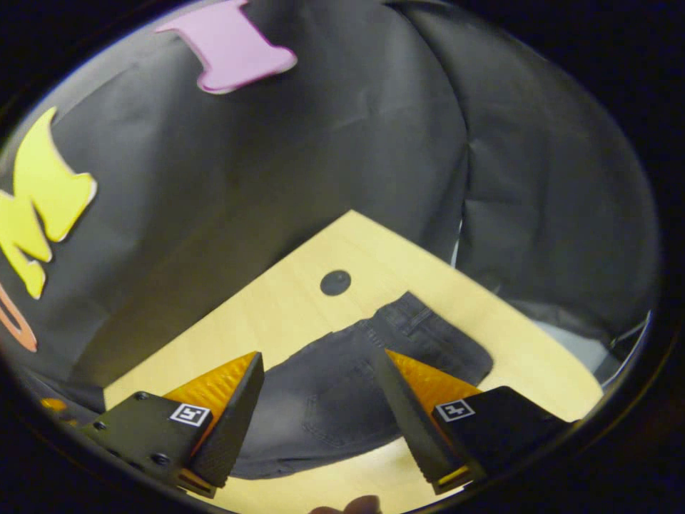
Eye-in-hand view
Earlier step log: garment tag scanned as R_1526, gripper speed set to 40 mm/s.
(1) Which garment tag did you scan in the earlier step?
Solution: The garment tag scanned was R_1526.
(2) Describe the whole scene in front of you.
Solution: A pair of dark pants lies on a pale wooden tabletop that has a dark round fitting near its corner. Your two gripper jaws, each with a black-and-white marker, reach in from the bottom, and a bit of someone's fingers shows at the lower edge. Behind the table is black sheeting with a pink letter, a yellow letter and part of an orange shape on it.
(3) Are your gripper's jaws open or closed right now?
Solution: The gripper's jaws are open.
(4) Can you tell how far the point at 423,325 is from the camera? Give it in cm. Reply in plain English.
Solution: The z-distance from the camera to the point at 423,325 is 25.9 centimeters.
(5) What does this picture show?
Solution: It shows a gripper with orange-lined jaws above a pair of dark pants lying on a light wooden table, with colourful letters on a black backdrop beyond.
